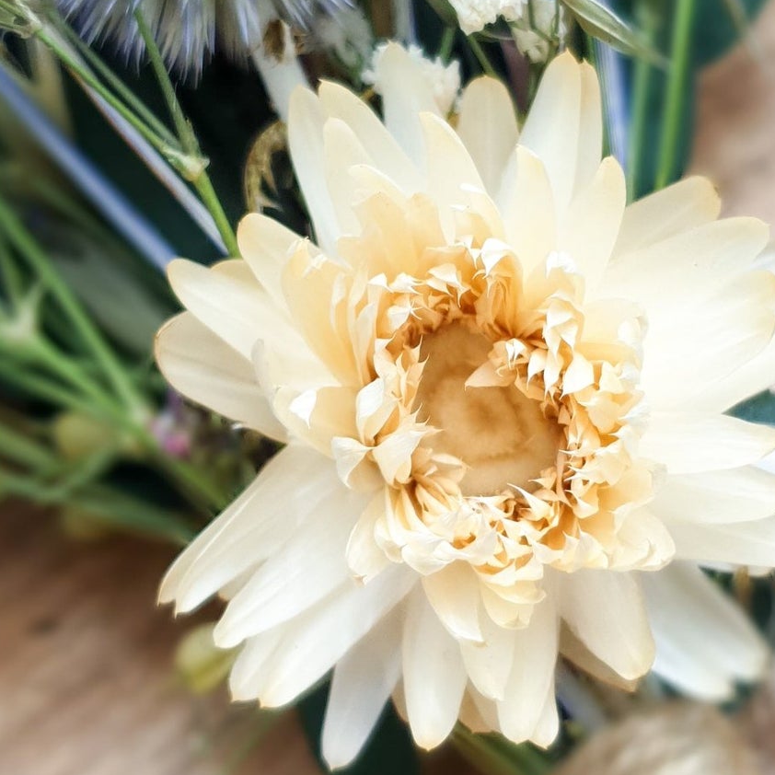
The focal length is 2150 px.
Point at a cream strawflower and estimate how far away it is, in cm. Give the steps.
Location: (489, 419)
Endpoints: (473, 725), (500, 86)
Size in the image = sqrt((500 - 473)**2 + (725 - 86)**2) = 640 px
Physical size ~ 3.4 cm
Distance = focal length * physical size / size in the image = 2150 * 3.4 / 640 = 11.4 cm
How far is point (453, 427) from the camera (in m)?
0.12
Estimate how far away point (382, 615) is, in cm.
11.6
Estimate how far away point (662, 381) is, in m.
0.11
